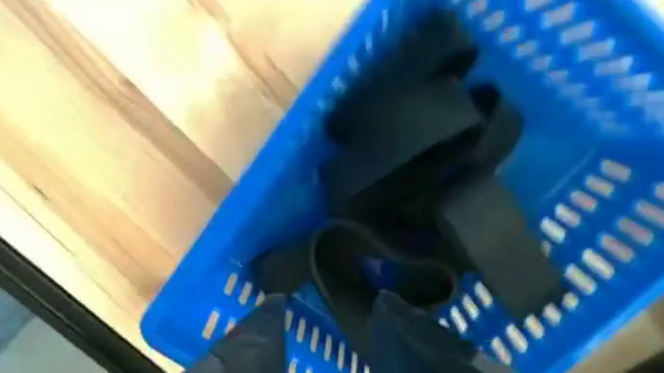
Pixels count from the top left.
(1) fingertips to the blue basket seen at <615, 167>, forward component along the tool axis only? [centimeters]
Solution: approximately 6 centimeters
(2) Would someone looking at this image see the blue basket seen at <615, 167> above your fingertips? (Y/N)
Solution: Y
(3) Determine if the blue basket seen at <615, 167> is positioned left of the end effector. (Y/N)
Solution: N
